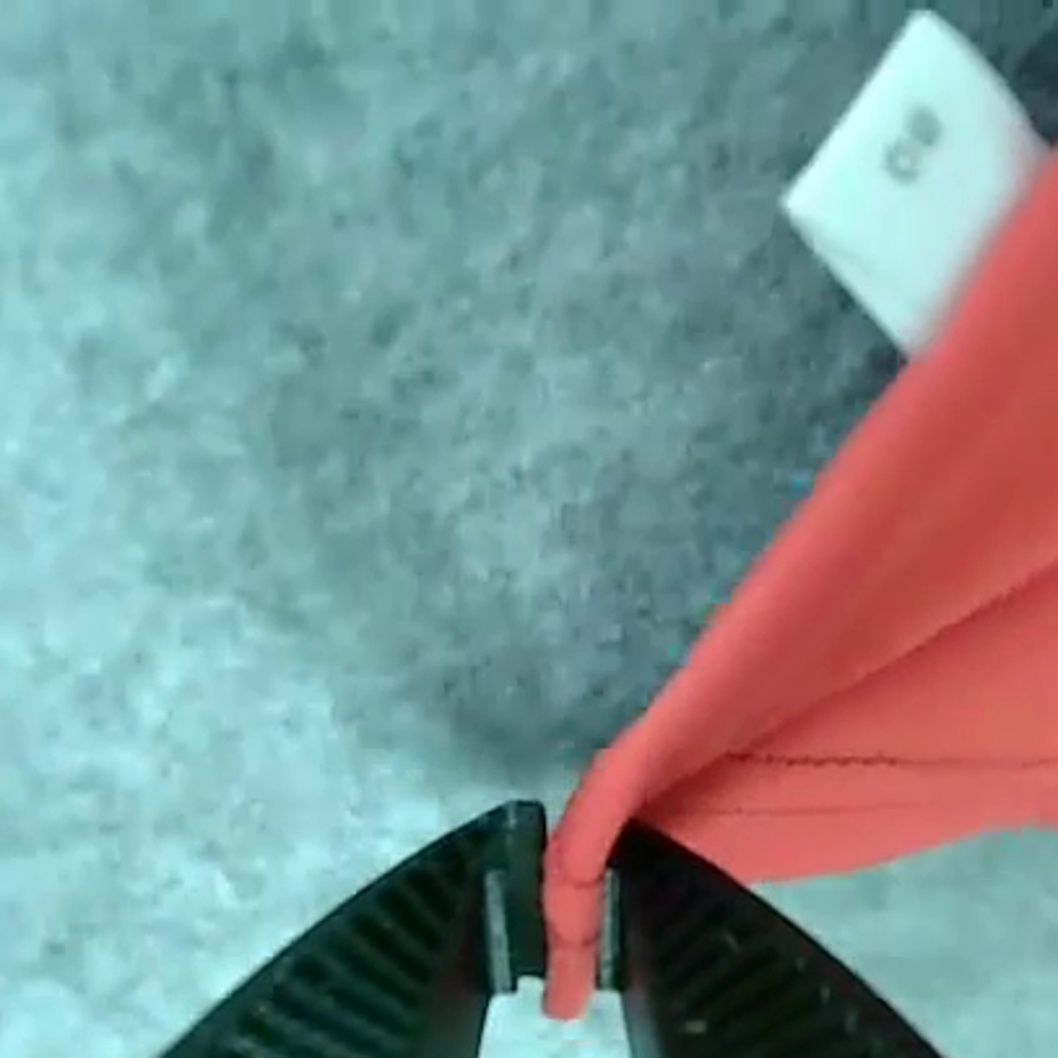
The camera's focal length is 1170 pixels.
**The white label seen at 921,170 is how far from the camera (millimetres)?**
~97 millimetres

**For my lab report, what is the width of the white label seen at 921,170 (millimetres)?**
~16 millimetres

